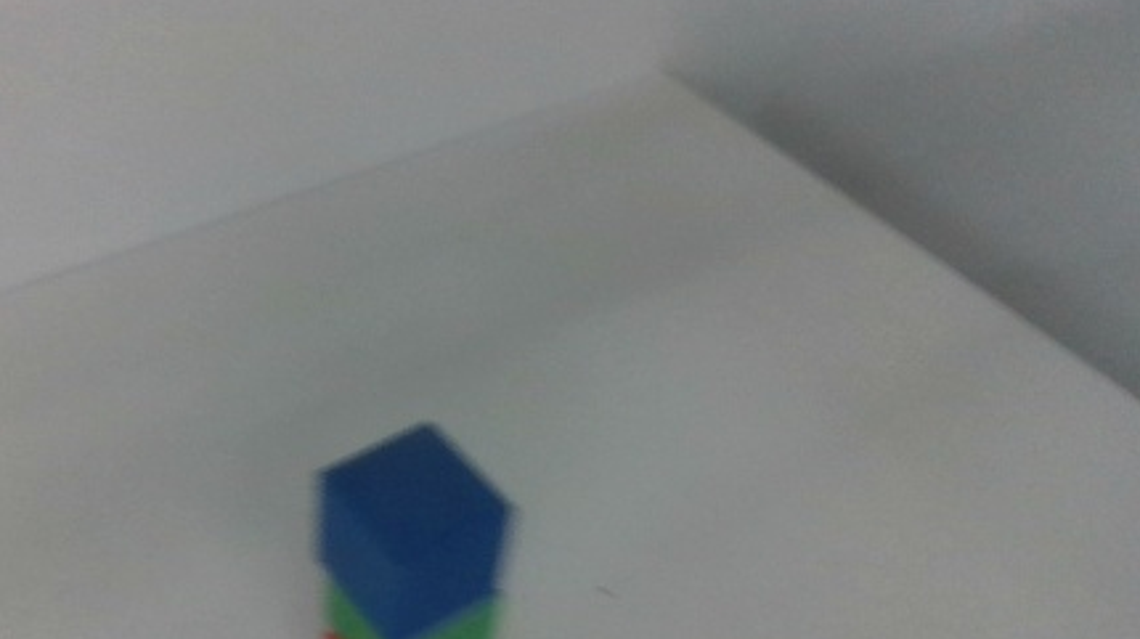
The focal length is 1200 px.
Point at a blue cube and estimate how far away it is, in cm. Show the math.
Position in the image: (414, 515)
Opposite edges: (365, 451), (463, 612)
Apparent span = sqrt((463 - 365)**2 + (612 - 451)**2) = 188 px
True span ~ 6.7 cm
Distance = focal length * true span / apparent span = 1200 * 6.7 / 188 = 42.8 cm
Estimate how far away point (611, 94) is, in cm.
82.0
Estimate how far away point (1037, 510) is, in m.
0.60
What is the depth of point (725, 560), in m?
0.57
